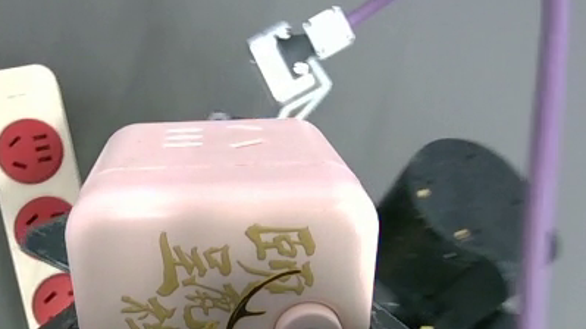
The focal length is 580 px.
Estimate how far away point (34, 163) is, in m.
0.330
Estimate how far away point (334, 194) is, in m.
0.100
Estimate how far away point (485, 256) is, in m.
0.223
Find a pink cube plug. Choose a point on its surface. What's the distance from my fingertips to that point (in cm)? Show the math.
Where the fingertips would meet: at (225, 307), depth ~ 14.9 cm
Pink cube plug: at (221, 276), depth ~ 10.3 cm
Ahead = object depth - fingertip depth = 10.3 - 14.9 = -4.6 cm
Right of the fingertips ~ -0.1 cm
Down from the fingertips ~ -1.1 cm
Distance = sqrt(ahead**2 + right**2 + down**2) = sqrt((-4.6)**2 + (-0.1)**2 + (-1.1)**2) = 4.7 cm
